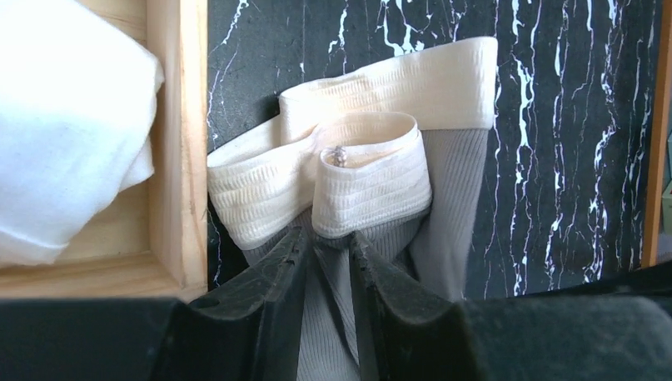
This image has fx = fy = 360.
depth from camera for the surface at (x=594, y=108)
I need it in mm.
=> approx. 351 millimetres
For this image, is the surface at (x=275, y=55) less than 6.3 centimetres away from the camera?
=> no
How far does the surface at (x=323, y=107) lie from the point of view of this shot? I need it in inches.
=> approx. 6.2 inches
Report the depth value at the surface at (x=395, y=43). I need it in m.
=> approx. 0.192 metres
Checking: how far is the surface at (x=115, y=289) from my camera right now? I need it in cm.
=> approx. 8.8 centimetres
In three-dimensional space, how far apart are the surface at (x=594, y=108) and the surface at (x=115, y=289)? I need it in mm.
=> approx. 417 millimetres
